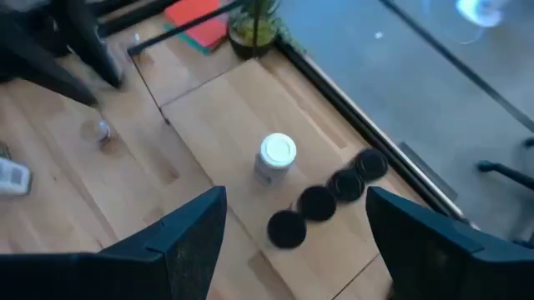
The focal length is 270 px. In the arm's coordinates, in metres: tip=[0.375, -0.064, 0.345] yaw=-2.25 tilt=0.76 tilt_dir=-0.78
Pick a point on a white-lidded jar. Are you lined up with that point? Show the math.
White-lidded jar: pixel (275, 158)
Where the gripper would land if lowered straight down: (259, 245)
Offset right in the picture: about 0.011 m
Offset up in the picture: about 0.094 m
Picture right, in the arm's axes = (cos(yaw), sin(yaw)) = (cos(-2.25), sin(-2.25)) = (-0.628, -0.778)
Picture up, in the arm's axes = (-sin(yaw), cos(yaw)) = (0.778, -0.628)
Move = offset right * picture right + offset up * picture up = 0.011 * (-0.628, -0.778) + 0.094 * (0.778, -0.628) = (0.066, -0.068) m
New position = tip + move = (0.375, -0.064) + (0.066, -0.068) = (0.441, -0.132) m
Length of the move = sqrt(0.066^2 + (-0.068)^2) = 0.095 m
Lined up (within 0.02 m)? 0.095 >= 0.02, so no
